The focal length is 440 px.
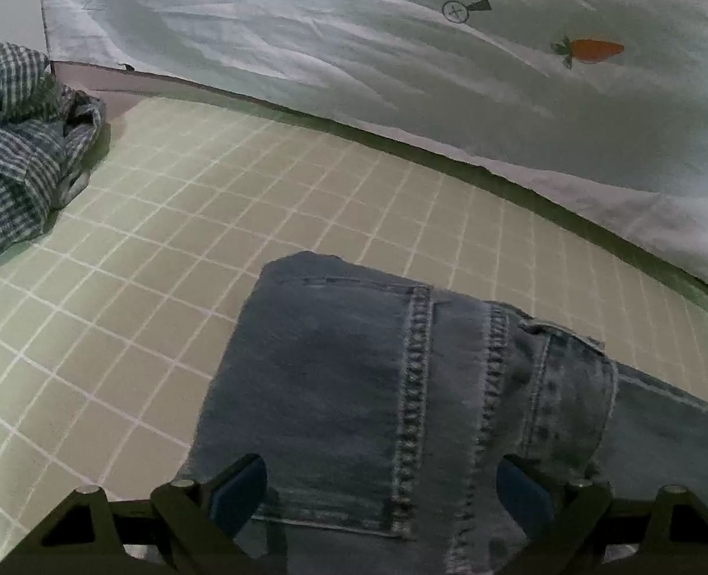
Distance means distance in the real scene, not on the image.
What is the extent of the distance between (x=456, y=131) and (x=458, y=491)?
0.402 m

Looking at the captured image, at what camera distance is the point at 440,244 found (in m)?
0.381

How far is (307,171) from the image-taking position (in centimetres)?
43.5

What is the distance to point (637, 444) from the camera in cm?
25.4

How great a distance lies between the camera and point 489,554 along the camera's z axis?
0.521 feet

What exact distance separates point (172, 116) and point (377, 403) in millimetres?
488

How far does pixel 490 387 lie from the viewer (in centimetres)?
18.9

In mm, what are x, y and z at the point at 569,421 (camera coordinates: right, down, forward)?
(99, 59, 176)

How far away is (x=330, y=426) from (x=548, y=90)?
404 millimetres

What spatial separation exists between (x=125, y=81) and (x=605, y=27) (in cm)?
62.7

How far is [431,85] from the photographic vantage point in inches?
17.19

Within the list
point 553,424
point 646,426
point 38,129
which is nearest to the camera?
point 553,424

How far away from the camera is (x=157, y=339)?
26.1 centimetres

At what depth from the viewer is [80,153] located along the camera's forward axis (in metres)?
0.365

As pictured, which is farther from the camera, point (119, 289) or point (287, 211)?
point (287, 211)

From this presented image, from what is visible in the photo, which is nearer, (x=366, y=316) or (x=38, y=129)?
(x=366, y=316)

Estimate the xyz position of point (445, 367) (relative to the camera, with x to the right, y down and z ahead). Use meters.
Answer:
(0.042, 0.036, 0.192)

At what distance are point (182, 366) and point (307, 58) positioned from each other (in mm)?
380

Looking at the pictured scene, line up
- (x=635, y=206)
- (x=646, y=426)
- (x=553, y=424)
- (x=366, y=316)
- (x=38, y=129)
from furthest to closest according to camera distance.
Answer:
1. (x=635, y=206)
2. (x=38, y=129)
3. (x=646, y=426)
4. (x=366, y=316)
5. (x=553, y=424)

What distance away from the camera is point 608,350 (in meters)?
0.325

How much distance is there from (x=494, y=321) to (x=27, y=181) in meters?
0.379

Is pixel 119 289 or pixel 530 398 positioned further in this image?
pixel 119 289

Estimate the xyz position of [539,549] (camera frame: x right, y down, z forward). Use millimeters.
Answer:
(32, 45, 61)
